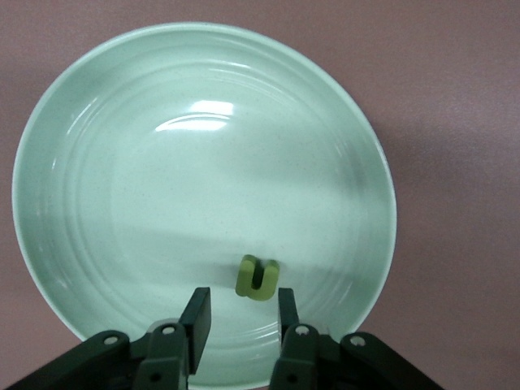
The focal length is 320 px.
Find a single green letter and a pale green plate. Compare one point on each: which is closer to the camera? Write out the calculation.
Single green letter: pixel (257, 277), depth ≈ 18.8 cm
Pale green plate: pixel (97, 122), depth ≈ 16.8 cm
Comparison: 16.8 < 18.8
Answer: pale green plate
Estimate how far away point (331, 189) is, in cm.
17.2
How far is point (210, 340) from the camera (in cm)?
19.9
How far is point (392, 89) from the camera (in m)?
0.17
